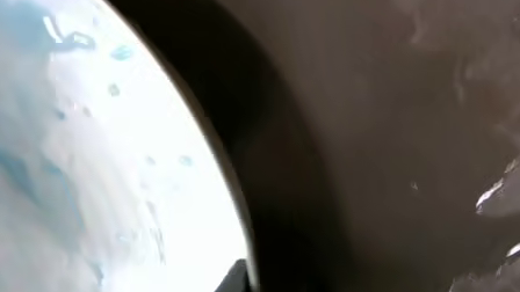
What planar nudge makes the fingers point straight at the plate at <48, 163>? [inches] left: 2.6, then up: 0.7
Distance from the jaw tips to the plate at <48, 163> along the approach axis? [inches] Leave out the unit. 1.0
